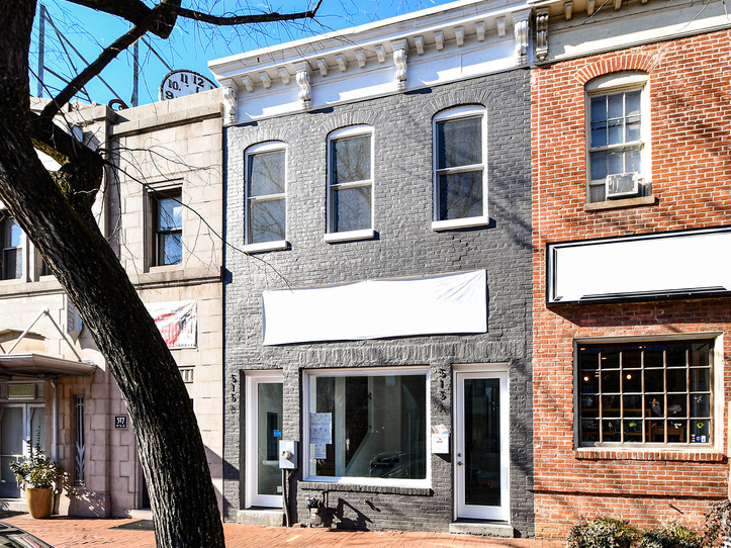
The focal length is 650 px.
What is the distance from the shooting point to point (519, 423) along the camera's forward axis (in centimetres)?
976

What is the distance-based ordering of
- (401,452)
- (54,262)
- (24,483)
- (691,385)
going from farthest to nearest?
(24,483) > (401,452) > (691,385) > (54,262)

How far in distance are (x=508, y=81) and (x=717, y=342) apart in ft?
16.2

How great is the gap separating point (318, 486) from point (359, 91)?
22.3 feet

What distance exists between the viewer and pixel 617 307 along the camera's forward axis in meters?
9.31

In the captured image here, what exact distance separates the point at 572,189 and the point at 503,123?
1548 millimetres

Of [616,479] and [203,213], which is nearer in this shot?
[616,479]

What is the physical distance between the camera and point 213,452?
11.9m

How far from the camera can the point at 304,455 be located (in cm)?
1120

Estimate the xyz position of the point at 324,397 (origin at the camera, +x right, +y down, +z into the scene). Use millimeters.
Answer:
(-723, 2162, 11379)

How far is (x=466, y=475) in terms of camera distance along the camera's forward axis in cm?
1022

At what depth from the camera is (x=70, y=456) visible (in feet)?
43.5

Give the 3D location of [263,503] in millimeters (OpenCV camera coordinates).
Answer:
(-1826, 4097, 11659)

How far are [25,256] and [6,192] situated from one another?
34.8ft

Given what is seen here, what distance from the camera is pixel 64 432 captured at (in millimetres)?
13374

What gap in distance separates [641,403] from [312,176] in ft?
21.2

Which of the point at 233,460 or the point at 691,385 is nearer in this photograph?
the point at 691,385

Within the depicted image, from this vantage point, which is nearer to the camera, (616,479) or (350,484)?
(616,479)

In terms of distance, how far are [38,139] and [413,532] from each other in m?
7.74

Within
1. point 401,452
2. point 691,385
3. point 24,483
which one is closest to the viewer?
point 691,385

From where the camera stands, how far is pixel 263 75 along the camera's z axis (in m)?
11.9

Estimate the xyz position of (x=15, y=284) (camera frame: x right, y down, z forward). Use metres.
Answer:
(-7.67, 0.23, 14.32)

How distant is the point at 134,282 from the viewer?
1302 centimetres
